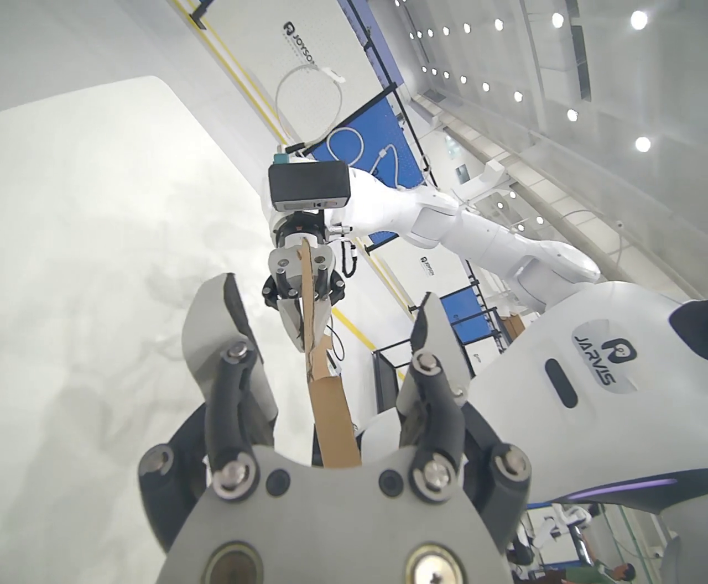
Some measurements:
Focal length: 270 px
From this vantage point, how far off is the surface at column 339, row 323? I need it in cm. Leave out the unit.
217
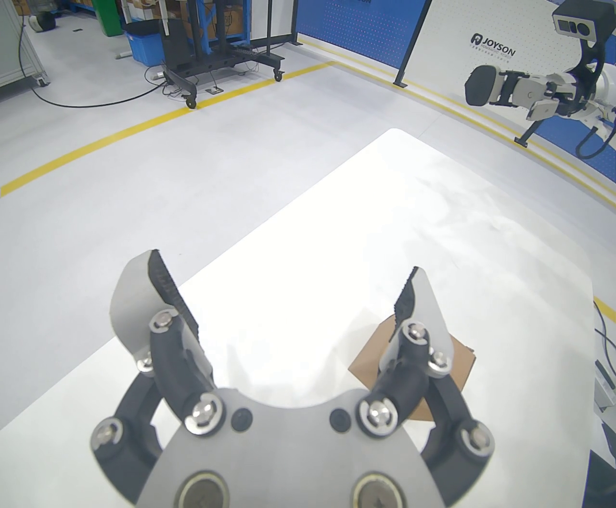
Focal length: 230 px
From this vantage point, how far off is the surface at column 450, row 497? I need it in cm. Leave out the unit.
5
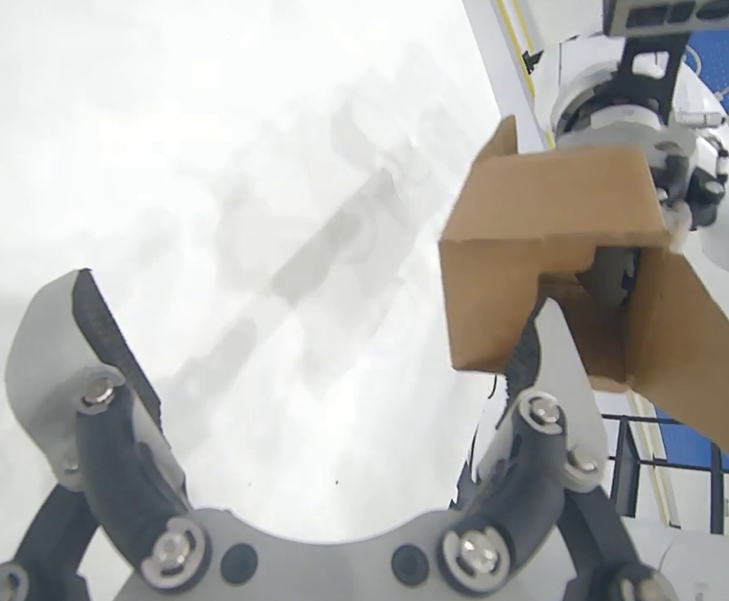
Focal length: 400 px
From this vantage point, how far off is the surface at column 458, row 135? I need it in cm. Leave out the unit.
51
